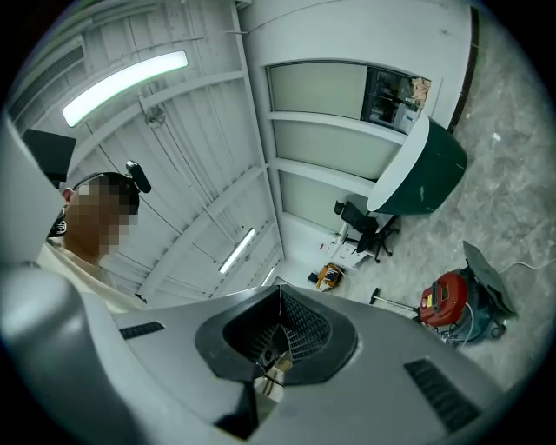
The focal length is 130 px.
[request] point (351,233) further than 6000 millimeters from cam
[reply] no
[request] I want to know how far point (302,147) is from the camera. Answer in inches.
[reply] about 84.1 inches
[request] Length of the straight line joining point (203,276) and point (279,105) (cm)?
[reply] about 357.9 centimeters
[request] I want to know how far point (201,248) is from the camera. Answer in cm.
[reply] about 220.1 centimeters
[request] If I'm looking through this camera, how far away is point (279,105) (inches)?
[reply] about 69.0 inches
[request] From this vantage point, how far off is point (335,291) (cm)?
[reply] about 389.6 centimeters
